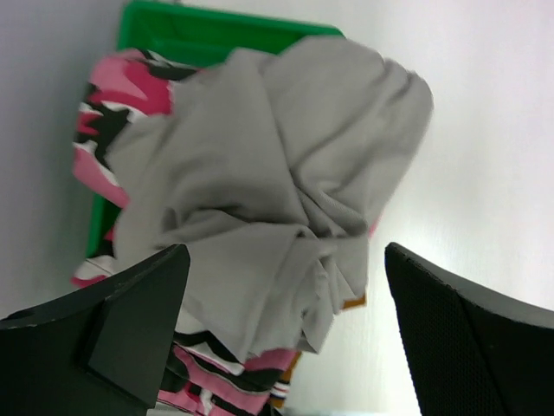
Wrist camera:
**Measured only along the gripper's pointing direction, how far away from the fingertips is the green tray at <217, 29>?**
32.0 cm.

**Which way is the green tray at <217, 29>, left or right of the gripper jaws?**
Left.

